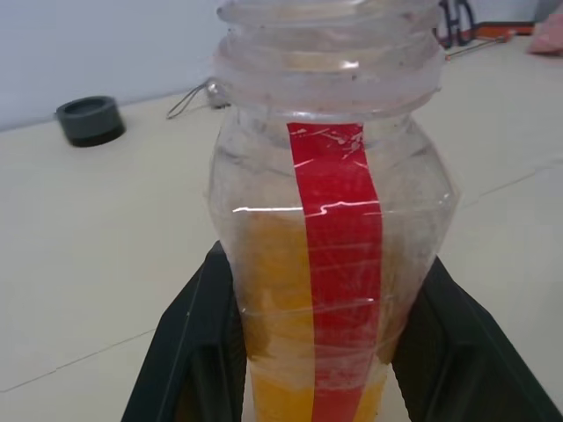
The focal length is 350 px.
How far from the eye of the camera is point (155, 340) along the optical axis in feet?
0.199

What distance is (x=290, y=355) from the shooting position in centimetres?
6.7

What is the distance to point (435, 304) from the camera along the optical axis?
0.062m

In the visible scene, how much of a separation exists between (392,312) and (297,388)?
2.6 centimetres

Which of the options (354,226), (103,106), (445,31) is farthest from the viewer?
(445,31)

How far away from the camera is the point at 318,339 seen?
6.4 cm

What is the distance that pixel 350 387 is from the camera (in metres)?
0.071

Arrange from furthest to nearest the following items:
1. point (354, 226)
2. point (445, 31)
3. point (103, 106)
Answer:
point (445, 31) > point (103, 106) > point (354, 226)

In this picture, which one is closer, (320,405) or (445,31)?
(320,405)

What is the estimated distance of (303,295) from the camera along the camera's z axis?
0.200 ft

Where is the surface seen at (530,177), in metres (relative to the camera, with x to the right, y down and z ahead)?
(0.198, -0.029, 0.275)

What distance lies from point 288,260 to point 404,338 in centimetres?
3.0

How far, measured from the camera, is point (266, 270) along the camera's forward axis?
62 mm

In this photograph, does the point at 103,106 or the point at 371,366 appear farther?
the point at 103,106

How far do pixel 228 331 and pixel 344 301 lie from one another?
21 mm

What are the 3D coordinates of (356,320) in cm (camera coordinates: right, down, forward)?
(1.3, 1.9, 6.2)

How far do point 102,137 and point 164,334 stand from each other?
37.1 cm

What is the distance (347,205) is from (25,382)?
0.634 ft

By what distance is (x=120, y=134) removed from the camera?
392mm

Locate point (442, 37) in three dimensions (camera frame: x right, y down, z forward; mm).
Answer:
(263, -289, 563)

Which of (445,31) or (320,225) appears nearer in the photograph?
(320,225)

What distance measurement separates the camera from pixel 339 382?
0.229ft
